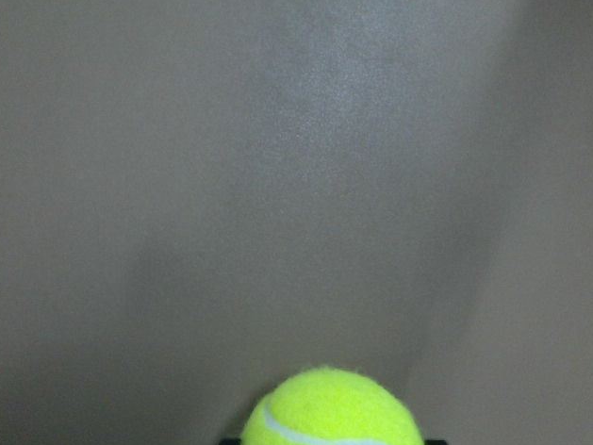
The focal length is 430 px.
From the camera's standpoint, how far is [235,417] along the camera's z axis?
7.04 inches

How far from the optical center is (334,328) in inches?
7.39

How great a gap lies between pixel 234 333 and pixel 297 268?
38mm

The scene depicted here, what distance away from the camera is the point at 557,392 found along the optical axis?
0.672ft

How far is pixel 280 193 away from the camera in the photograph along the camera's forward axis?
18.6cm

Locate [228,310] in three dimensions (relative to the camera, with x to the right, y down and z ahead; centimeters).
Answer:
(-2.8, 3.7, 18.0)

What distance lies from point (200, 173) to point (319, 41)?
7.9cm

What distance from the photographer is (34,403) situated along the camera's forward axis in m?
0.166

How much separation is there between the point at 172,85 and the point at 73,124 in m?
0.042

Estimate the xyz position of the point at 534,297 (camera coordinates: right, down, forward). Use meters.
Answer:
(0.112, 0.035, 0.205)

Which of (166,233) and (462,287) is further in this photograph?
(462,287)

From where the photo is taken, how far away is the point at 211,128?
18.3cm

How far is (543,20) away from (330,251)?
0.157 m

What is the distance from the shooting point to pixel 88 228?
0.172 metres

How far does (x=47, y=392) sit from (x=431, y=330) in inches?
6.29

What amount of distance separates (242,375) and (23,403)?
8.4 centimetres

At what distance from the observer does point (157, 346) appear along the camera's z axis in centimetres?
17.5

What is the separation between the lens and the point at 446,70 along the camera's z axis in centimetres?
20.2

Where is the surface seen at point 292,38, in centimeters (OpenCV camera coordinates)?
(-0.2, -8.1, 19.0)

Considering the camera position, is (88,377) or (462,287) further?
(462,287)
